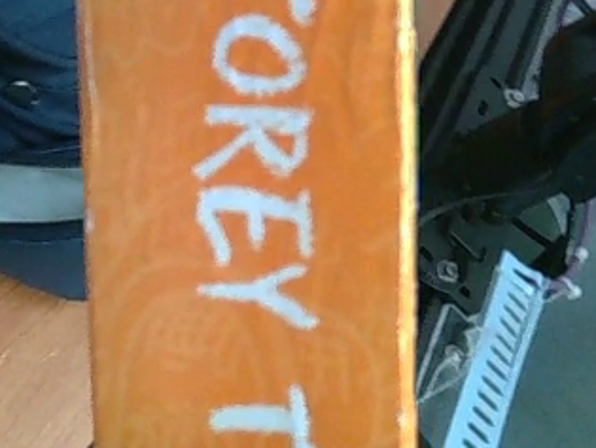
> The surface at <485, 337> is how far from the surface at <438, 235>? Answer in a sentence.
The vector from the surface at <438, 235> to the surface at <485, 337> has a length of 0.071m.
> Can you tell if the surface at <6, 327> is more than 0.1m away from the camera? Write 1 for yes and 0 for no.
1
> The surface at <485, 337> or the surface at <396, 428>: which one is nearer the camera? Answer in a sentence.
Between the surface at <485, 337> and the surface at <396, 428>, the one more in the foreground is the surface at <396, 428>.
> Estimate the distance between the camera and the surface at <438, 235>. Answer in a sentence.
The camera sees the surface at <438, 235> at a depth of 0.469m.
> For this image, determine the depth of the surface at <466, 197>. Tell me briefly.
The depth of the surface at <466, 197> is 0.485m.
> Of the two, the surface at <477, 103> and the surface at <455, 301>, which one is farther back? Answer in a sentence.
Comparing the surface at <455, 301> and the surface at <477, 103>, the more distant object is the surface at <477, 103>.
> How far is the surface at <6, 327> to the surface at <455, 301>? Answer in a sentence.
Going straight from the surface at <6, 327> to the surface at <455, 301> covers 0.268m.
